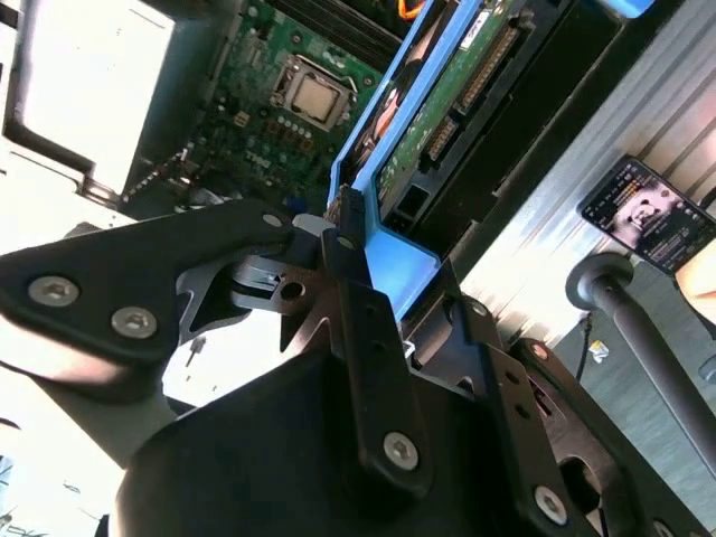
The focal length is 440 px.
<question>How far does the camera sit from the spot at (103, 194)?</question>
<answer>~32.4 centimetres</answer>
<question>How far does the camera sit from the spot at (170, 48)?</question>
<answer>~28.3 centimetres</answer>
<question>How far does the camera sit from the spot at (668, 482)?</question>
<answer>~211.5 centimetres</answer>
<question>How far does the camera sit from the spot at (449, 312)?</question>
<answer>~12.7 centimetres</answer>
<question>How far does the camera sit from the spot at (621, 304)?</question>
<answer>~49.2 centimetres</answer>
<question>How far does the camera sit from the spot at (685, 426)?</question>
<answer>~46.3 centimetres</answer>
